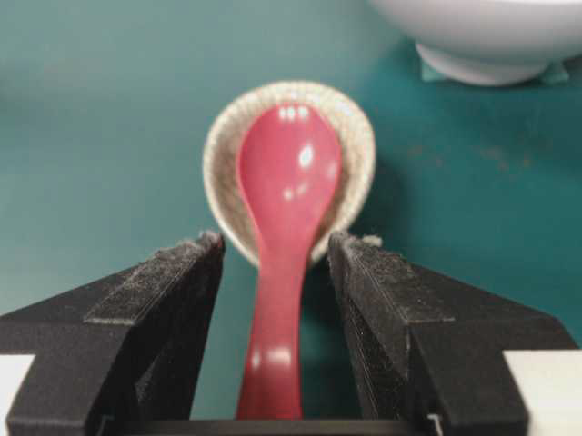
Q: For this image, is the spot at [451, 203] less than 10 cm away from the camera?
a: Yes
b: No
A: b: No
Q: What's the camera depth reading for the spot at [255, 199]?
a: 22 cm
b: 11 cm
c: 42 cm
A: a: 22 cm
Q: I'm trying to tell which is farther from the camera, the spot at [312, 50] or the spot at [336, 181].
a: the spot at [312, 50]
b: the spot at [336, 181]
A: a: the spot at [312, 50]
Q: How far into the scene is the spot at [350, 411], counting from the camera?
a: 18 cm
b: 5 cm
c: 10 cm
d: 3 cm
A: a: 18 cm
